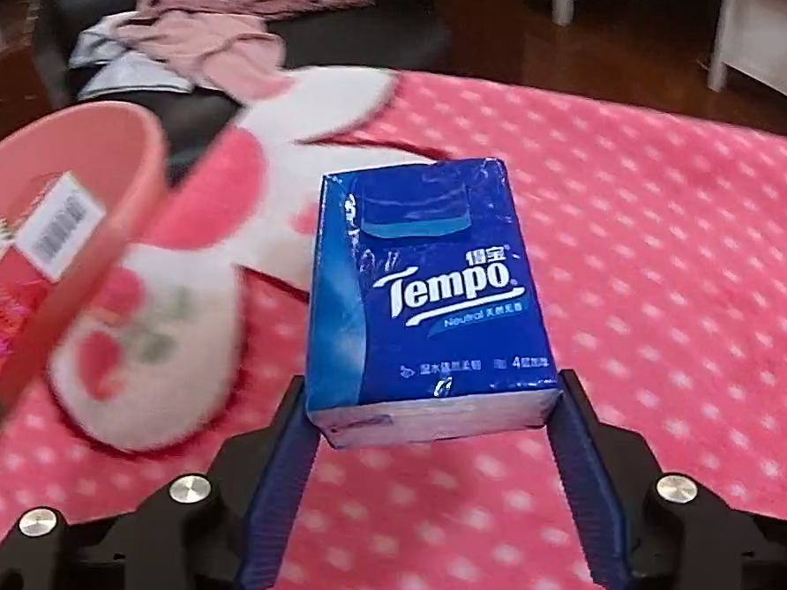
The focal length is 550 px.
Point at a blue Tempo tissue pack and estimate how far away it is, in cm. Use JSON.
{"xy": [431, 298], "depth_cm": 12.0}
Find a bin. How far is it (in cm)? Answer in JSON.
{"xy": [44, 148], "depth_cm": 34.6}
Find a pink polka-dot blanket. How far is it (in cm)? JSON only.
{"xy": [738, 325], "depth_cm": 21.4}
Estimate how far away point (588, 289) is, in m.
0.235
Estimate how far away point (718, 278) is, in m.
0.232
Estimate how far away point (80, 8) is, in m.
0.790
